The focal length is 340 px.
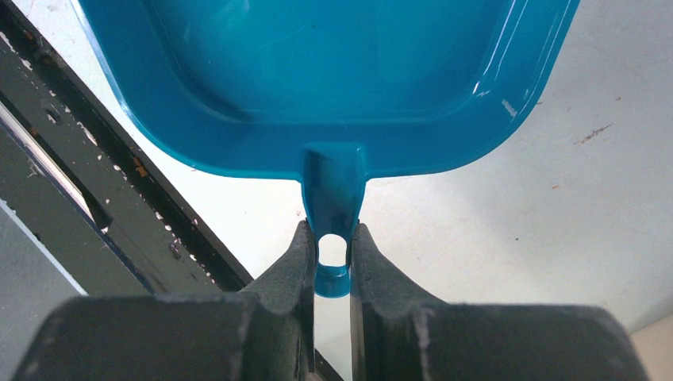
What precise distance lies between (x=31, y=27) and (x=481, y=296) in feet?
1.383

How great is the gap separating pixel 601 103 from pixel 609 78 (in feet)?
0.051

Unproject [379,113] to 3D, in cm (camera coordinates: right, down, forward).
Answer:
(1.4, -2.7, 12.1)

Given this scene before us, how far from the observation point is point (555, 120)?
0.223m

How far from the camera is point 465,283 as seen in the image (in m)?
0.260

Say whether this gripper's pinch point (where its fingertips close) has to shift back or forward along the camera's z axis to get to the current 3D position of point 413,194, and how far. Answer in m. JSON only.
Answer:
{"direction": "forward", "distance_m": 0.102}

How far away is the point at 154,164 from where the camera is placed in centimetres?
28.8

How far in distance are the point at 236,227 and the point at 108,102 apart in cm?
14.9

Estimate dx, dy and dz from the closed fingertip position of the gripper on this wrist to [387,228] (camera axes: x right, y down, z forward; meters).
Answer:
(0.038, 0.012, 0.112)

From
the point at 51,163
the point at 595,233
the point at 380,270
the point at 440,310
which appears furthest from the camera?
the point at 51,163

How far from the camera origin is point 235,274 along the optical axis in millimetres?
300

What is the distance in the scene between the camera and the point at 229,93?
0.377ft

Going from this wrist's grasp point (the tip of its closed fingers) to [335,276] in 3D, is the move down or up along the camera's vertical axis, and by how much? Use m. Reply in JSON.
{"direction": "down", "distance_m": 0.018}

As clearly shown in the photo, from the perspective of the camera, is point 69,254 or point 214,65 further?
point 69,254

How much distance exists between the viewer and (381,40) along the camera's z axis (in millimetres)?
109

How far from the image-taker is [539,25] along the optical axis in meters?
0.094

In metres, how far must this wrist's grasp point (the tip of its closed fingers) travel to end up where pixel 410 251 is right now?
0.130

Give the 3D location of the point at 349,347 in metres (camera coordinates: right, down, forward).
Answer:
(0.009, 0.134, 0.292)

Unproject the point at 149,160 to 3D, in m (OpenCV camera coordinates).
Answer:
(-0.161, -0.025, 0.288)

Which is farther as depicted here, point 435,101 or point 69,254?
point 69,254

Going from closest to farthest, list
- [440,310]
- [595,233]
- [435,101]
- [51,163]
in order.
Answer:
1. [440,310]
2. [435,101]
3. [595,233]
4. [51,163]

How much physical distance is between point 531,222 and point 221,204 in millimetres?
238

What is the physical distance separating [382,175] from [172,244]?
9.98 inches

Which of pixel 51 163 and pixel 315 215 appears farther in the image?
pixel 51 163

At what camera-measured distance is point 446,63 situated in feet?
0.370

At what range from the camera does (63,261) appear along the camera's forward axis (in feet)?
1.059

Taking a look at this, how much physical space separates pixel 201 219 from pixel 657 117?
0.335 metres
